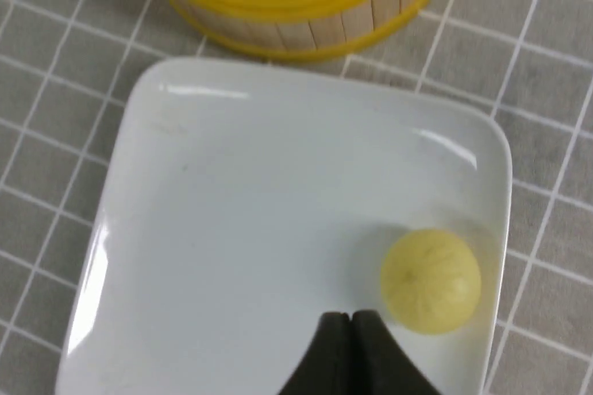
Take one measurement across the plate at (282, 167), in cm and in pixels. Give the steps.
True size ≈ 24.8 cm
Edge pixels: (93, 230), (500, 284)
Size in pixels = √((500 - 93)² + (284 - 230)²) = 411 px
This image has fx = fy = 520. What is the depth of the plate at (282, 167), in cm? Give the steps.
Distance = focal length · true size / size in pixels = 520 · 24.8 / 411 = 31.4 cm
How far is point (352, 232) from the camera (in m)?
0.322
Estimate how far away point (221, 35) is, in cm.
34.0
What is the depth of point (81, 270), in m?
0.348
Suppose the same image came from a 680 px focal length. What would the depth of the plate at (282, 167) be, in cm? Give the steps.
Distance = focal length · true size / size in pixels = 680 · 24.8 / 411 = 41.0 cm
